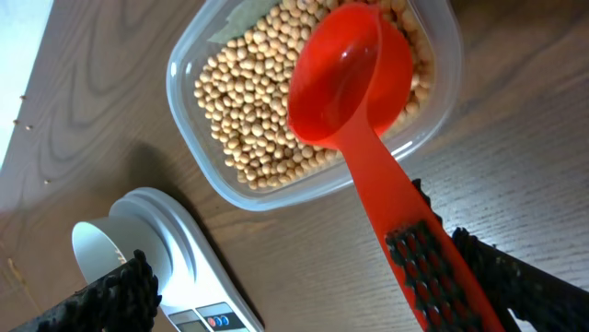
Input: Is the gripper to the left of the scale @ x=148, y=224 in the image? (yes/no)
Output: No.
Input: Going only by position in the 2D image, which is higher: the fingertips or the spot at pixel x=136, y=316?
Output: The fingertips.
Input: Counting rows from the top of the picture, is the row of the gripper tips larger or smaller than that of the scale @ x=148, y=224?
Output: Larger.
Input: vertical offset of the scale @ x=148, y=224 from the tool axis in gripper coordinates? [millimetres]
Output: 118 millimetres down.
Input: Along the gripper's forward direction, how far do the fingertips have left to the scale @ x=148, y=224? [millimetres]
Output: ~188 millimetres.
